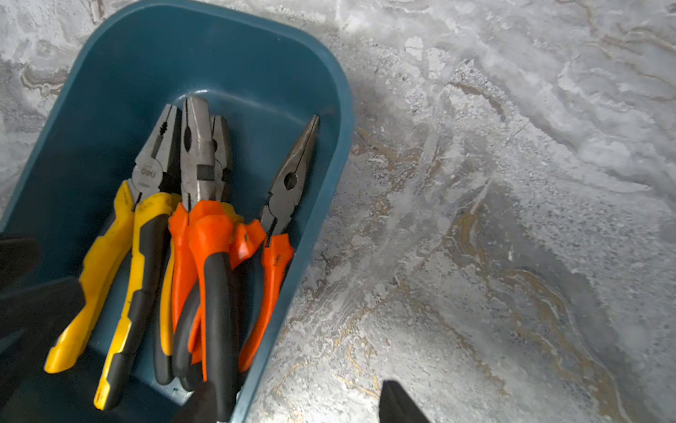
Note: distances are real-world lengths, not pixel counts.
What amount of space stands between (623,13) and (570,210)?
119mm

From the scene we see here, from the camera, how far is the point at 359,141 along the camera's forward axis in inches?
8.21

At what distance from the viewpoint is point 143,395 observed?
180 millimetres

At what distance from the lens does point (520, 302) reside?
18.3 centimetres

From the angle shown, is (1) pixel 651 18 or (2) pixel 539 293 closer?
(2) pixel 539 293

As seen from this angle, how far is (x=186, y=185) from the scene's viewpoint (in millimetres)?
163

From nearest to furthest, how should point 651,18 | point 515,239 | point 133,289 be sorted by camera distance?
point 133,289
point 515,239
point 651,18

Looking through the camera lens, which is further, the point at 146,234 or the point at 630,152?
the point at 630,152

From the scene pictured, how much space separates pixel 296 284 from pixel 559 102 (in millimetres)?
189

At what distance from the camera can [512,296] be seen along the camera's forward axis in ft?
0.603

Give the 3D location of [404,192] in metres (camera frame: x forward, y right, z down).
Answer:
(0.200, 0.040, -0.011)

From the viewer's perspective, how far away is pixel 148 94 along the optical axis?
203mm

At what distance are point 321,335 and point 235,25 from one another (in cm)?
16.9

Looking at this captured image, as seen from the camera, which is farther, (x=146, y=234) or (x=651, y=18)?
(x=651, y=18)

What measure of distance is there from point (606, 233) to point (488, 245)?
60 millimetres

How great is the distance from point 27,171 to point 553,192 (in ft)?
0.968

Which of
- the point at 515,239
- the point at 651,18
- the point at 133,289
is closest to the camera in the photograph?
the point at 133,289

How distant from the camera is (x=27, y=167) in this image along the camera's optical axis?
5.89 inches

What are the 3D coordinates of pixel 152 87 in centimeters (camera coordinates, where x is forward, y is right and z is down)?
(20.2, -12.9, -7.9)

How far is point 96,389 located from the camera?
0.174 metres

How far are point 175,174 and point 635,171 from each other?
266 millimetres

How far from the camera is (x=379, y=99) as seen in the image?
213 mm

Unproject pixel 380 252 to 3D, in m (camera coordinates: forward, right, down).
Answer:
(0.193, 0.025, 0.024)
